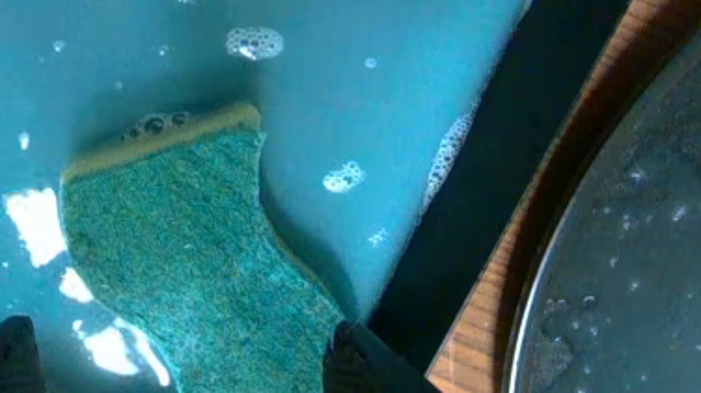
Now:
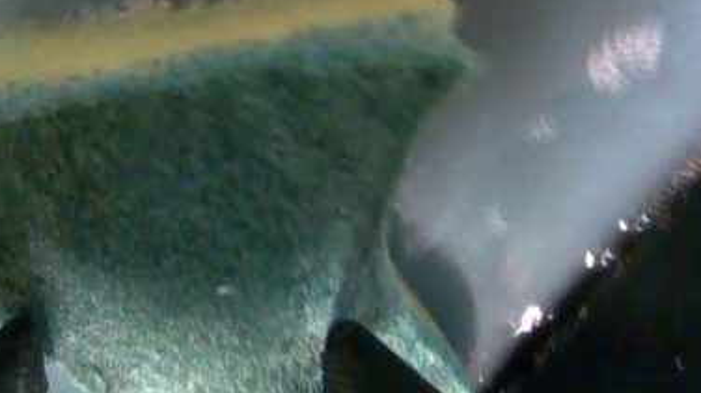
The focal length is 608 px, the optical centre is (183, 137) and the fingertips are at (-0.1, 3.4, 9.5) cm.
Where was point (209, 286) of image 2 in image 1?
[181, 245]
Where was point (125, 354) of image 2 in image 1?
[150, 300]
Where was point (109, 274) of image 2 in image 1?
[137, 248]
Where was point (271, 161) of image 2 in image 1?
[195, 186]
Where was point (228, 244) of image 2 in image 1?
[185, 225]
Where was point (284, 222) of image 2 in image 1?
[207, 213]
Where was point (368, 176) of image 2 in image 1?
[238, 189]
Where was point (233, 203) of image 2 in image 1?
[183, 205]
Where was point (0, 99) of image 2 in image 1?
[88, 177]
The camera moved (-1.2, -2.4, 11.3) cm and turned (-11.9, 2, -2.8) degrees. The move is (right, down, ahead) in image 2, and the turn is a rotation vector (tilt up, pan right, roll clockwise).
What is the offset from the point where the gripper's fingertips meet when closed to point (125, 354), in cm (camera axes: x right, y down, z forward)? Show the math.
Match in image 1: (150, 300)
Lens distortion: small
Corrected for the turn = (150, 300) rotated by (11.9, -2, 2.8) degrees = (125, 168)
Parallax in y = 168 − 354 = -186 px
Pixels from centre = 168 − 137 = 31 px
Depth = (focal length × move down − pixels from centre × move ahead) ÷ parallax = (608 × (-2.4) − 31 × 11.3) ÷ (-186) = (-1459.2 − 350.3) ÷ (-186) = -1809.5 ÷ (-186) = 9.7 cm
Right of the camera = (x − centre x) × depth ÷ focal length = (125 − 183) × 9.7 ÷ 608 = -0.9 cm
Down from the camera = (y − centre y) × depth ÷ focal length = (354 − 137) × 9.7 ÷ 608 = 3.5 cm
Offset = (right, down, depth) − fingertips = (-0.9, 3.5, 9.7) − (-0.1, 3.4, 9.5) = (-0.8, 0.1, 0.2) cm
Would closing now pinch that exact spot? yes
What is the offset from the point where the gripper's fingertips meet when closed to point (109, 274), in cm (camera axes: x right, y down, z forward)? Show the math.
Match in image 1: (137, 248)
Lens distortion: small
Corrected for the turn = (137, 248) rotated by (11.9, -2, 2.8) degrees = (114, 118)
Parallax in y = 118 − 274 = -156 px
Pixels from centre = 118 − 137 = -19 px
Depth = (focal length × move down − pixels from centre × move ahead) ÷ parallax = (608 × (-2.4) − (-19) × 11.3) ÷ (-156) = (-1459.2 − (-214.7)) ÷ (-156) = -1244.5 ÷ (-156) = 8.0 cm
Right of the camera = (x − centre x) × depth ÷ focal length = (109 − 183) × 8.0 ÷ 608 = -1.0 cm
Down from the camera = (y − centre y) × depth ÷ focal length = (274 − 137) × 8.0 ÷ 608 = 1.8 cm
Offset = (right, down, depth) − fingertips = (-1.0, 1.8, 8.0) − (-0.1, 3.4, 9.5) = (-0.9, -1.6, -1.5) cm
Would closing now pinch that exact spot? no
